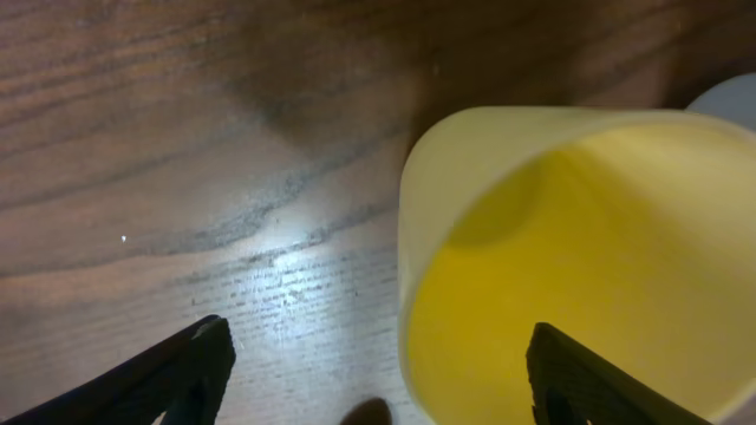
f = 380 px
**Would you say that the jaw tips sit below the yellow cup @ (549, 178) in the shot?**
Yes.

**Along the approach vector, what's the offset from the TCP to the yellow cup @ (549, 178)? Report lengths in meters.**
That'd be 0.061 meters.

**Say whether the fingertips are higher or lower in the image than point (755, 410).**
The fingertips are higher in the image.

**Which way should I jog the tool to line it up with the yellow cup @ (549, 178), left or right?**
I'd say right.

